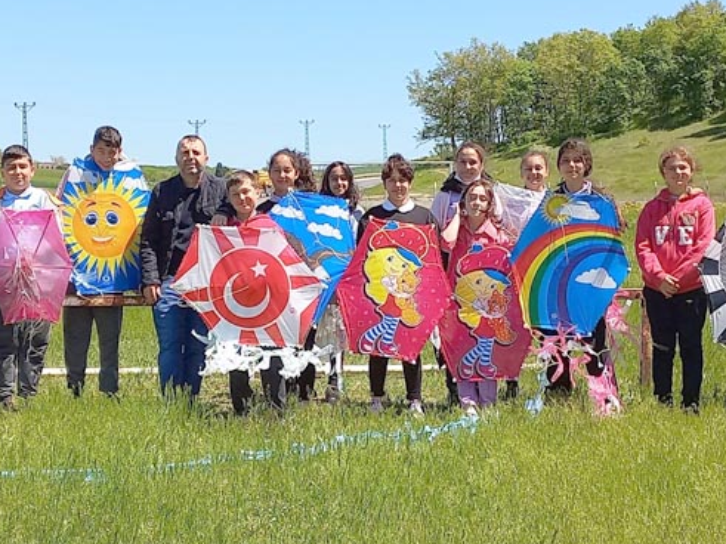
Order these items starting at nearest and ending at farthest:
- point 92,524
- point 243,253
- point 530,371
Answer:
1. point 92,524
2. point 243,253
3. point 530,371

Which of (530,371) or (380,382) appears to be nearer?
(380,382)

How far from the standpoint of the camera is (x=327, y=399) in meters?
9.16

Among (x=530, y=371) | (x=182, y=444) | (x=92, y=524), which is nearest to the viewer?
(x=92, y=524)

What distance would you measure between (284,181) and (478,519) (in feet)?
12.7

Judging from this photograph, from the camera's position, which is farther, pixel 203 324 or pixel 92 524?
pixel 203 324

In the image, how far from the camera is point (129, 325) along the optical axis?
16378 millimetres

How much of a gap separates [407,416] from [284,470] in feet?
6.46

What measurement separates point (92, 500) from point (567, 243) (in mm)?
4413

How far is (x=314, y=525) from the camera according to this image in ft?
18.2

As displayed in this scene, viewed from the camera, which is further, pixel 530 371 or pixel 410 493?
pixel 530 371

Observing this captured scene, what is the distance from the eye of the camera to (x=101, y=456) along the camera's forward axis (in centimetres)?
641

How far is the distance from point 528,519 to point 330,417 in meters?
2.35

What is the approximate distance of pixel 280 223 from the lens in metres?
8.44

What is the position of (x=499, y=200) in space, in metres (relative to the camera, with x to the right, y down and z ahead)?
(1.15, -0.61, 8.72)

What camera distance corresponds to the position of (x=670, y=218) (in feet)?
27.8

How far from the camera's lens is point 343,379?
10.4 meters

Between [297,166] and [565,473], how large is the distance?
3746mm

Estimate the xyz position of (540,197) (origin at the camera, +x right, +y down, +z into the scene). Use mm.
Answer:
(1504, -634, 8734)

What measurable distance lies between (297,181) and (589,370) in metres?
2.98

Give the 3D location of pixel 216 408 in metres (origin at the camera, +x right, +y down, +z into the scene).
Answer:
(-1.23, 1.15, 8.41)

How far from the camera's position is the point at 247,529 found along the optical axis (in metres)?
5.43

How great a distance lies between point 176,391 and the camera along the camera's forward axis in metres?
7.96
